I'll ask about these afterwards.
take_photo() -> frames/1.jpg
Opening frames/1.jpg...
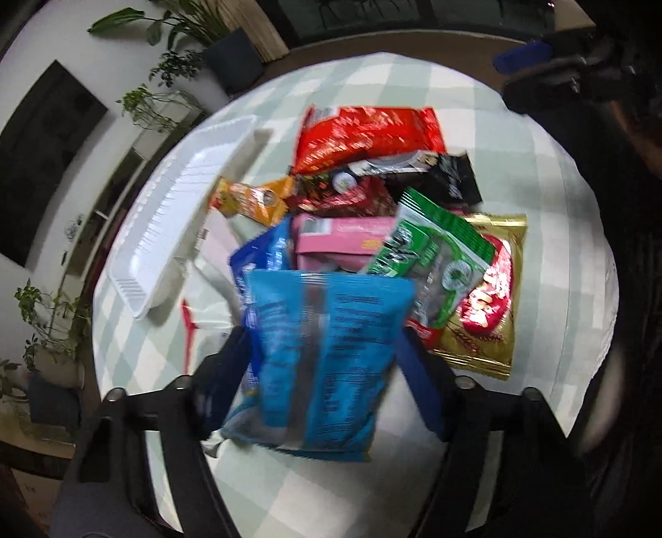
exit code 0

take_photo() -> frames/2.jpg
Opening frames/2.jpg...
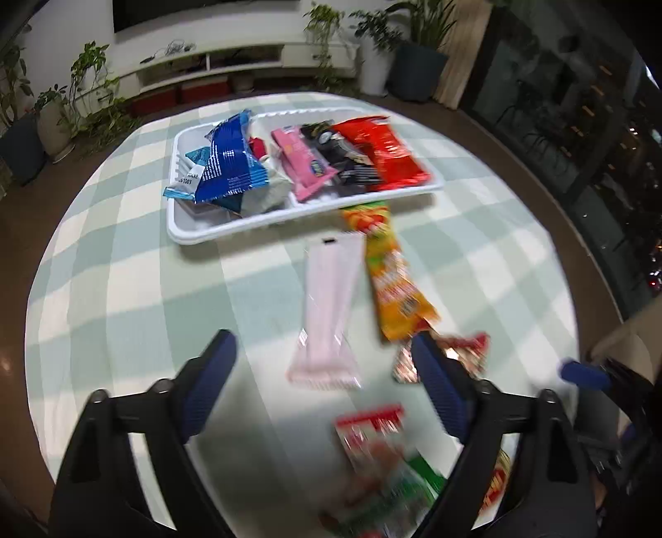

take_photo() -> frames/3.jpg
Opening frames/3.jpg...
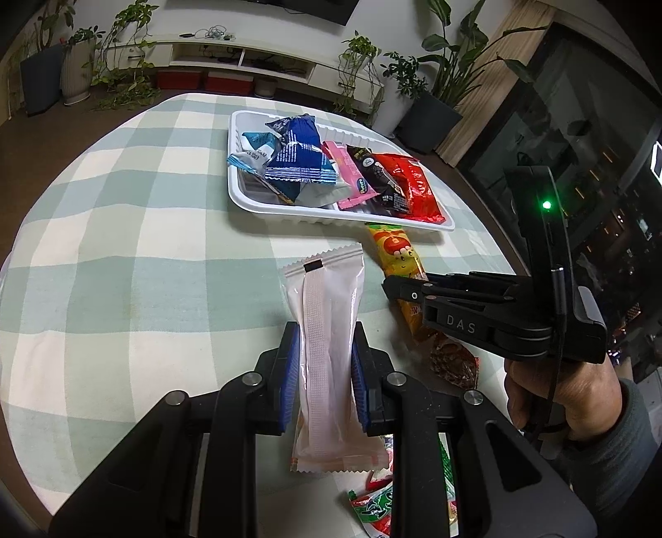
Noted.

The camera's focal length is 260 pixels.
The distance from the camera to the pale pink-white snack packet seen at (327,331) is 4 inches.
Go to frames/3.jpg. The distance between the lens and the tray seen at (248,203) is 7 inches.
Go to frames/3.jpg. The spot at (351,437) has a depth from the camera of 4 inches.
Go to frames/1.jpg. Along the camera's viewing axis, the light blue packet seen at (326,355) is 4 inches out.
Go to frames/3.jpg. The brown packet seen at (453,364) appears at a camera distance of 7 inches.
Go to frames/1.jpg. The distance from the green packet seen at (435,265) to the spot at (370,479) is 4 inches.
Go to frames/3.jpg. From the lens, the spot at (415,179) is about 13 inches away.
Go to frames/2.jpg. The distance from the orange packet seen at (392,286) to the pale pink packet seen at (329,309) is 2 inches.
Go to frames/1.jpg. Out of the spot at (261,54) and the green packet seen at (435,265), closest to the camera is the green packet seen at (435,265).
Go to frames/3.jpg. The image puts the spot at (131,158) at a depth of 8 inches.
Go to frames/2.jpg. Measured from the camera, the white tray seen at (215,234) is 7 inches away.
